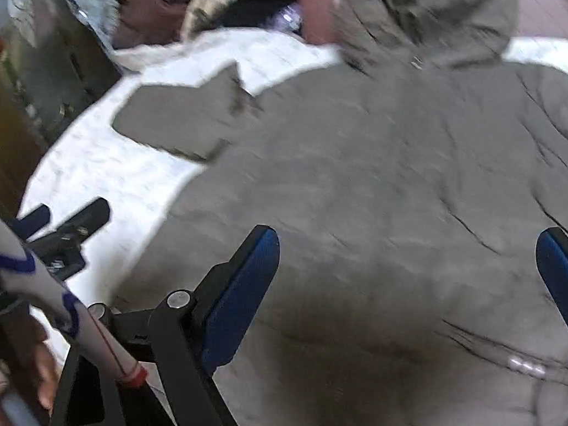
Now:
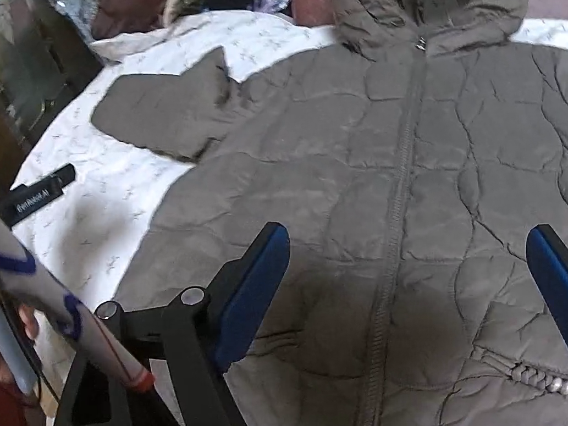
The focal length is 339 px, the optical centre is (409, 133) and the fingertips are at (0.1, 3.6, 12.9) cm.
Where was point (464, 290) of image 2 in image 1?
[437, 275]
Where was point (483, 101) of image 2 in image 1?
[469, 113]
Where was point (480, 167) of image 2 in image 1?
[460, 170]
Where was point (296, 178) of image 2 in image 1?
[297, 176]
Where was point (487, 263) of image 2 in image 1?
[459, 252]
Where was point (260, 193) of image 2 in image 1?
[265, 187]
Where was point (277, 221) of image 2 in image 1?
[267, 223]
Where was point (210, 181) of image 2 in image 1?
[221, 177]
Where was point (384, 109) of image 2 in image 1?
[378, 119]
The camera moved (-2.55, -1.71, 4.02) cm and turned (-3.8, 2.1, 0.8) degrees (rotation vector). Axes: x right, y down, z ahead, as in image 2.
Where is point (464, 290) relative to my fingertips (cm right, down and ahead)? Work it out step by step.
Match in image 1: (437, 275)
Lens distortion: too large to triangulate
Depth by eye ≈ 22.2 cm
Right of the camera ≈ 3.9 cm
Down from the camera ≈ 11.2 cm
Offset = (right, down, depth) − fingertips = (3.9, 11.2, 22.2) − (0.1, 3.6, 12.9) = (3.8, 7.6, 9.3) cm
Would closing now pinch that exact spot? no
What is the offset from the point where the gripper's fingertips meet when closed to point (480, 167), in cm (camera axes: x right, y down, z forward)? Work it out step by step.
Match in image 1: (460, 170)
Lens distortion: small
With the camera's turn undone = (460, 170) rotated by (3.8, -2.1, -0.8) degrees = (447, 147)
Shift in x = 447 − 480 = -33 px
Pixels from centre = 447 − 409 = 38 px
Depth = (focal length × move right − pixels from centre × move ahead) / shift = (339 × (-2.55) − 38 × 4.02) / (-33) = (-864.45 − 152.76) / (-33) = -1017.21 / (-33) = 30.8 cm
Right of the camera = (x − centre x) × depth / focal length = (480 − 409) × 30.8 / 339 = 6.5 cm
Down from the camera = (y − centre y) × depth / focal length = (167 − 133) × 30.8 / 339 = 3.1 cm
Offset = (right, down, depth) − fingertips = (6.5, 3.1, 30.8) − (0.1, 3.6, 12.9) = (6.4, -0.5, 17.9) cm
Would closing now pinch that exact spot? no
